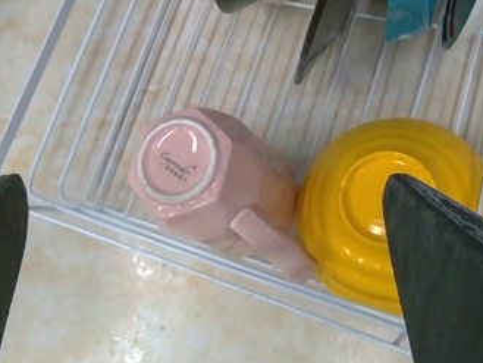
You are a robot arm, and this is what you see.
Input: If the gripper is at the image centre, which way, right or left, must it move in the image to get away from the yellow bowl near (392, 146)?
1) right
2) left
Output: 2)
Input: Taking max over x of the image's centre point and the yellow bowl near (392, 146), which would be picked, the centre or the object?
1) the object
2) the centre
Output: 1)
